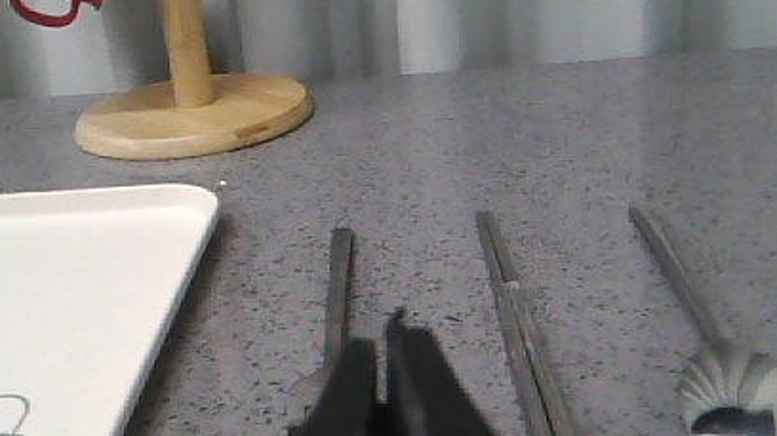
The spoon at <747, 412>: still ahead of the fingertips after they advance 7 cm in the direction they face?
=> yes
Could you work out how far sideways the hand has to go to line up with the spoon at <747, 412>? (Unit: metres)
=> 0.107 m right, roughly.
